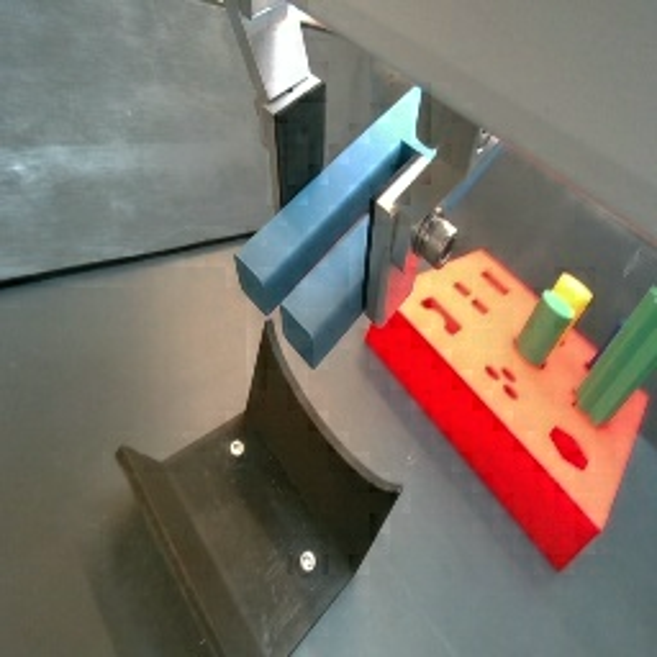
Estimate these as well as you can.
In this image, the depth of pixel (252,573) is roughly 9 in.
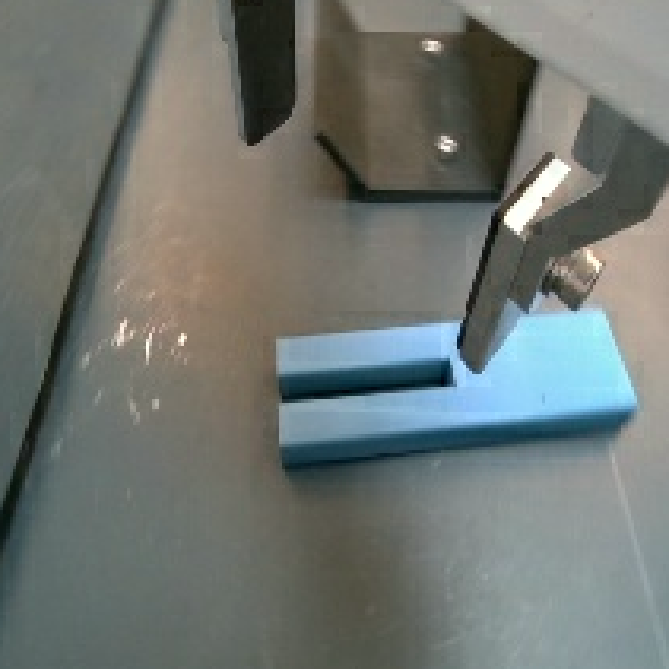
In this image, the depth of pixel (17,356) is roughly 8 in.
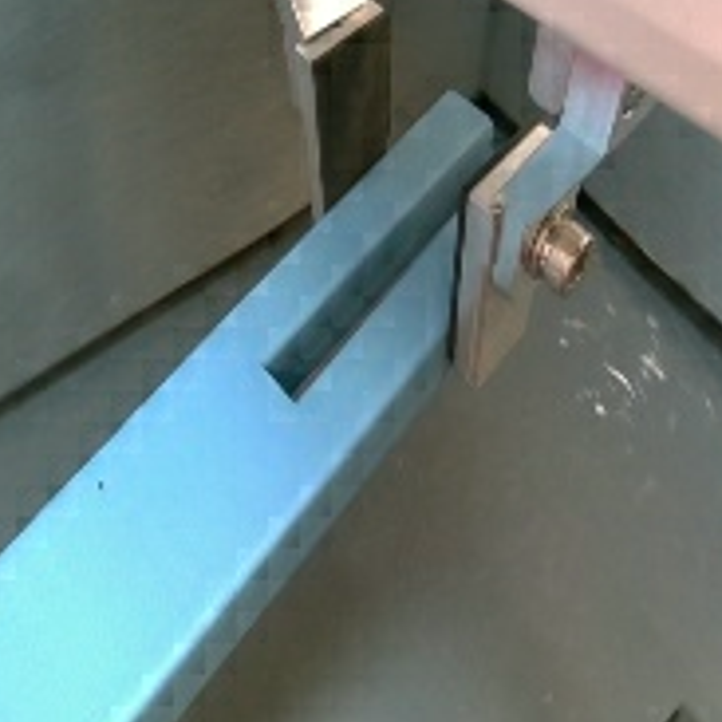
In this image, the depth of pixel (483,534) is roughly 9 in.
